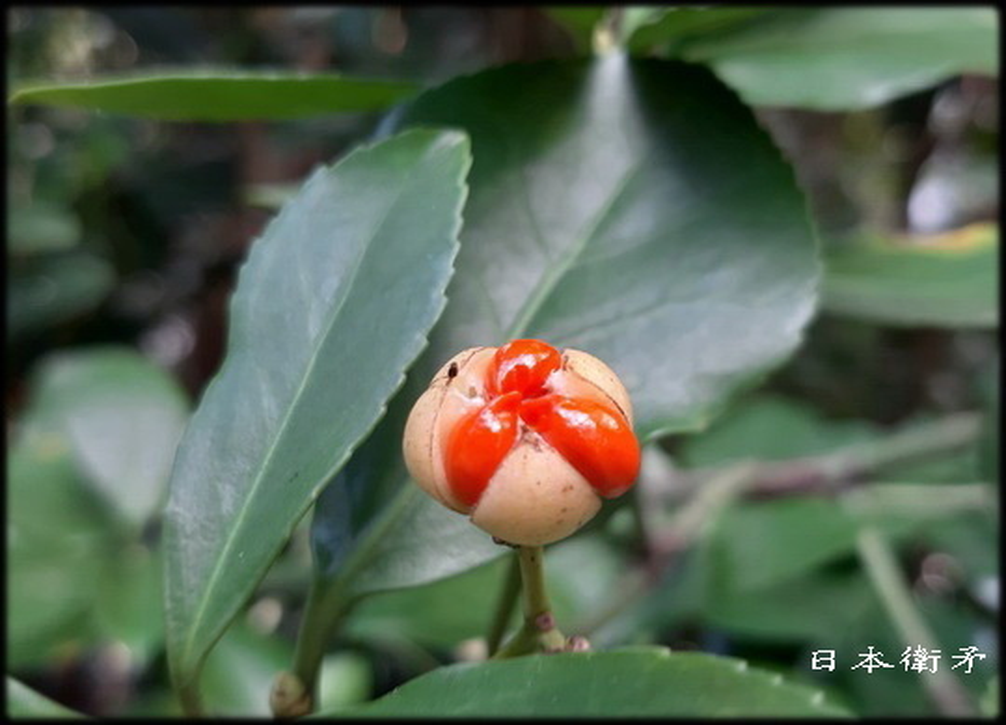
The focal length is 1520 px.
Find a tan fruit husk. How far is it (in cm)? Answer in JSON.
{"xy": [531, 461], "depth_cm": 6.0}
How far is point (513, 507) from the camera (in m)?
0.060
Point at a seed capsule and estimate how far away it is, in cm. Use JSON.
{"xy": [524, 438], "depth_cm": 6.1}
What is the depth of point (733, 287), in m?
0.083
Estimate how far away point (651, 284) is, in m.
0.083
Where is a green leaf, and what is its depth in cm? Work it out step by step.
Position in the image: (306, 369)
Edges: (176, 683), (425, 131)
Span in the image = sqrt((425 - 176)**2 + (683 - 131)**2) = 606 px
Physical span ~ 2.8 cm
Depth = focal length * physical span / span in the image = 1520 * 2.8 / 606 = 7.0 cm
